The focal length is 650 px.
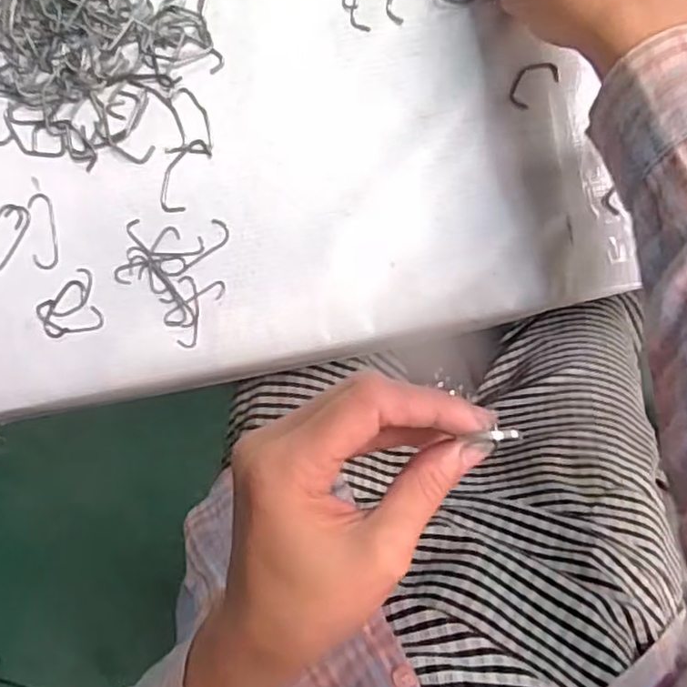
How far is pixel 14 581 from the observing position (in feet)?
4.079

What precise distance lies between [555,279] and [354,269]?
11.6 centimetres

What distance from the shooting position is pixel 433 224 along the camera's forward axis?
374mm

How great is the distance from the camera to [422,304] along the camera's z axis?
0.379m

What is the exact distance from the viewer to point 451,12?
1.194ft

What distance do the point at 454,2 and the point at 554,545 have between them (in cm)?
33.9

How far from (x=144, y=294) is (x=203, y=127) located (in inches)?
4.00

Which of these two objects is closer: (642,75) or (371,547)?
(371,547)

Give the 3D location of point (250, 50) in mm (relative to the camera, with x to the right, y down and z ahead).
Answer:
(-53, -168, 370)

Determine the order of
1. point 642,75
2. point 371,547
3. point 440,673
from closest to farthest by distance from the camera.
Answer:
point 371,547 < point 642,75 < point 440,673

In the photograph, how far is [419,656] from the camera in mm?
333

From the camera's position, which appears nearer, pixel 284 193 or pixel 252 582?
pixel 252 582

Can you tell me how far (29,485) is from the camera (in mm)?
1252

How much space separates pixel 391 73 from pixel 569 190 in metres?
0.121

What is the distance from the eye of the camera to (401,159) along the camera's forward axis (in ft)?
1.217

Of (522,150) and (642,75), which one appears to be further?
(522,150)

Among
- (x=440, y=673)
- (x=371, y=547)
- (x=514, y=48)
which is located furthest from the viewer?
(x=514, y=48)

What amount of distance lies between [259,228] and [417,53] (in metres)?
0.133

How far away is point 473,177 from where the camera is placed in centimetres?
37.0

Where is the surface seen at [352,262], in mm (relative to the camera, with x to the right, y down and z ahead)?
(5, -48, 377)

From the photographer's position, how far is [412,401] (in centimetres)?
21.9

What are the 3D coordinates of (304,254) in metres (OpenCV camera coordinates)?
(-0.022, -0.052, 0.375)

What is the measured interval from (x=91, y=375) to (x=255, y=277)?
112 millimetres
